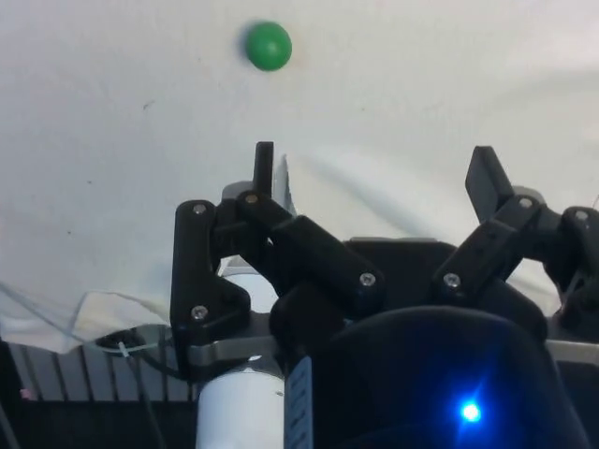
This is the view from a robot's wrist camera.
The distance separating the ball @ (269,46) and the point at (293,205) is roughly 21.6 cm.
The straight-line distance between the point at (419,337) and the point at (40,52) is 54.8 cm.
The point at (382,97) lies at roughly 60.0 cm from the camera.
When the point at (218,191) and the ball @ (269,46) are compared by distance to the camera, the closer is the ball @ (269,46).
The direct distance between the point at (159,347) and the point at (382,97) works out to 49.1 cm.
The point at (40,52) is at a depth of 54.8 cm.
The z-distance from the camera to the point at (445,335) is 11.5 cm.
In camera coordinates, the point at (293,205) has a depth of 68.4 cm.
